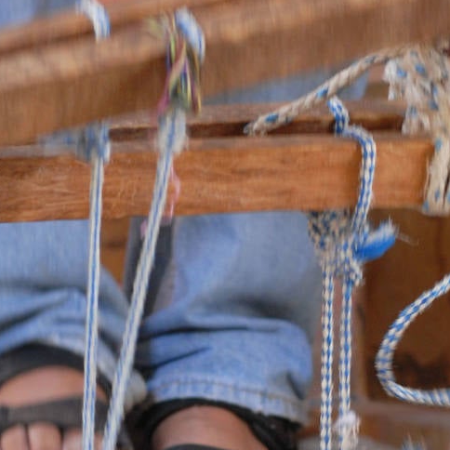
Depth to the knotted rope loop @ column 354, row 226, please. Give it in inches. 61.7
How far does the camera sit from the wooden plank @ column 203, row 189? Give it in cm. 151.9
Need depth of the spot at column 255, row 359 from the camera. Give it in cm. 210.2
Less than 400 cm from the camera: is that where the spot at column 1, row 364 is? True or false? true
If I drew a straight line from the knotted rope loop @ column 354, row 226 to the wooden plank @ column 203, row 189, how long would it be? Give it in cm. 12.2
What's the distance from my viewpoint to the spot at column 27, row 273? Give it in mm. 2034
